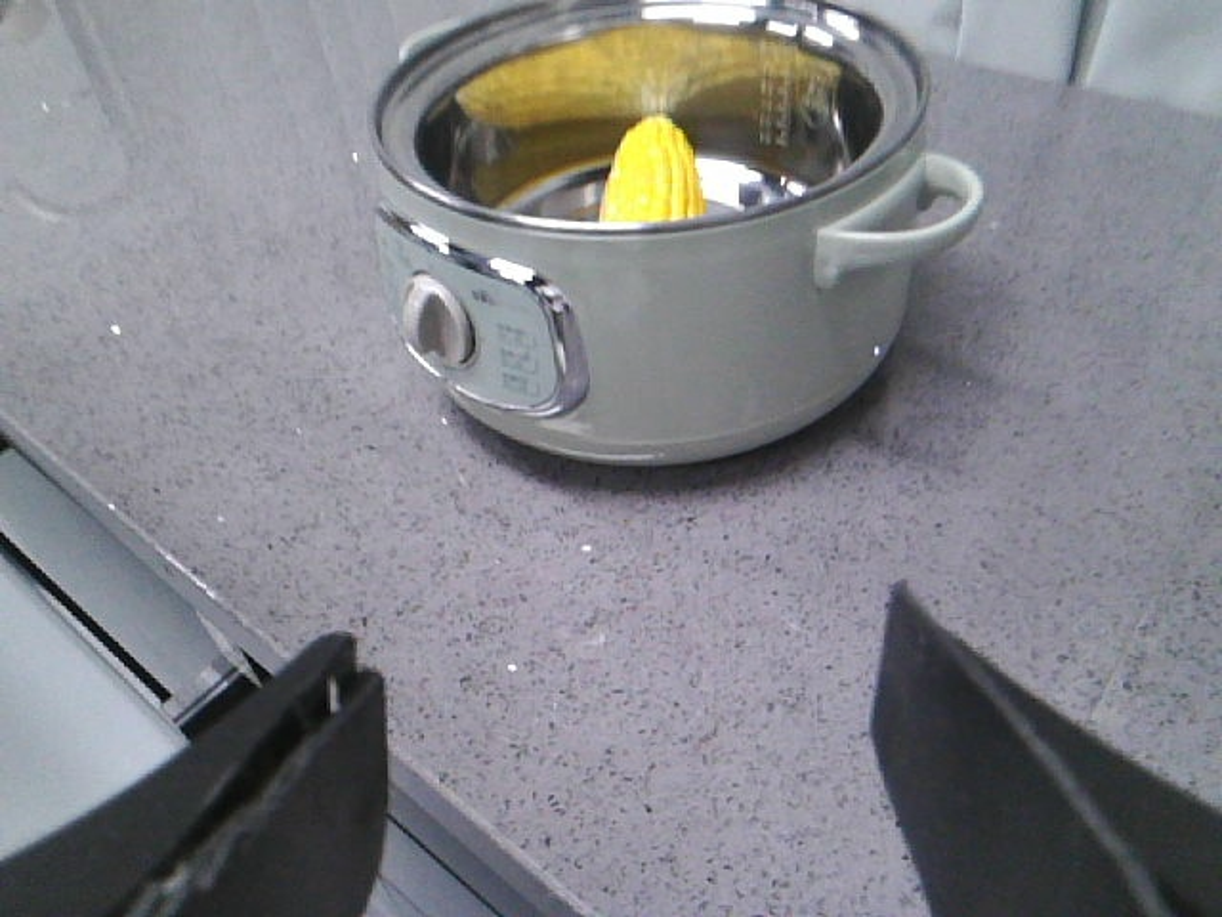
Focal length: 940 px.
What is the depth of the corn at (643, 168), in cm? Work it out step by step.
Physical size ≈ 4.2 cm
Opposite edges: (611, 168), (695, 168)
Size in pixels = 695 - 611 = 84 px
Distance from the camera = focal length * physical size / size in pixels = 940 * 4.2 / 84 = 47.0 cm
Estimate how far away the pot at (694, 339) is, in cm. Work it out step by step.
Physical size ≈ 22.9 cm
Opposite edges: (379, 232), (967, 232)
Size in pixels = 967 - 379 = 588 px
Distance from the camera = focal length * physical size / size in pixels = 940 * 22.9 / 588 = 36.6 cm
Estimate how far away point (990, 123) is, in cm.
64.2
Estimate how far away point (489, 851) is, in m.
0.318
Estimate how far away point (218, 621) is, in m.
0.408
